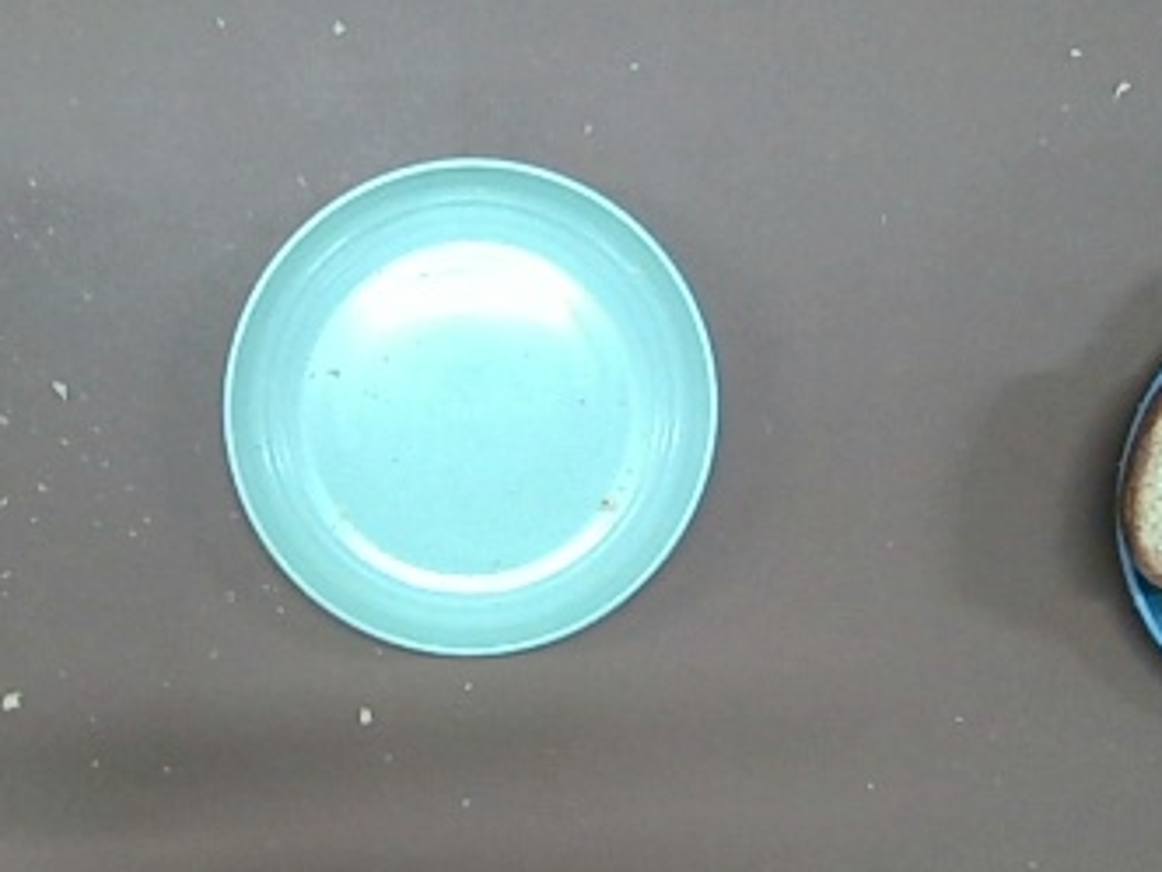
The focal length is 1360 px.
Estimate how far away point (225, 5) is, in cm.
54.5
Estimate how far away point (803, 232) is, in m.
0.56
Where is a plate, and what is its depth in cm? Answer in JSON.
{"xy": [467, 390], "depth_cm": 56.0}
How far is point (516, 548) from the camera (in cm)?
56.7
